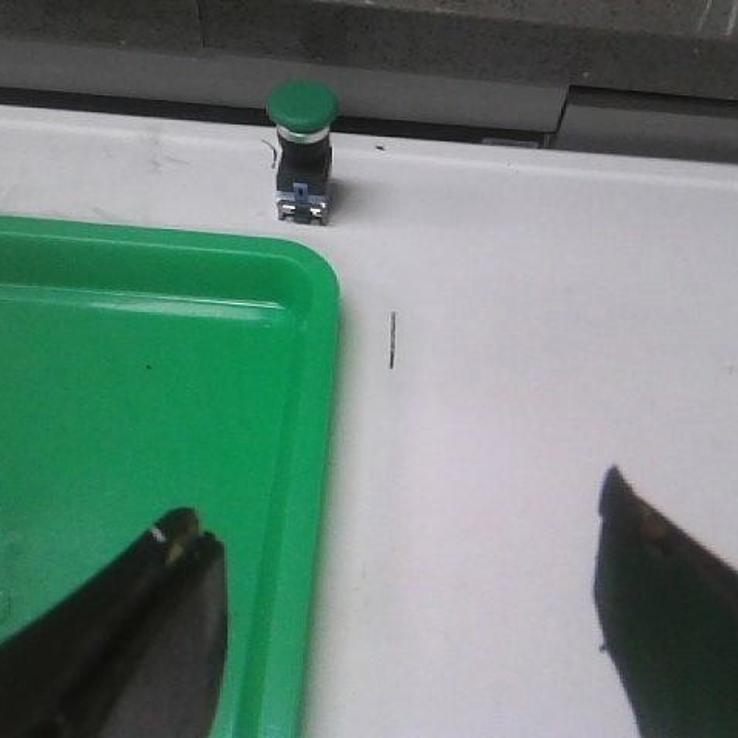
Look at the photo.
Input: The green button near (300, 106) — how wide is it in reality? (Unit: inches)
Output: about 1.4 in
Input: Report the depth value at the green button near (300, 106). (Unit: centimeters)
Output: about 40.1 cm
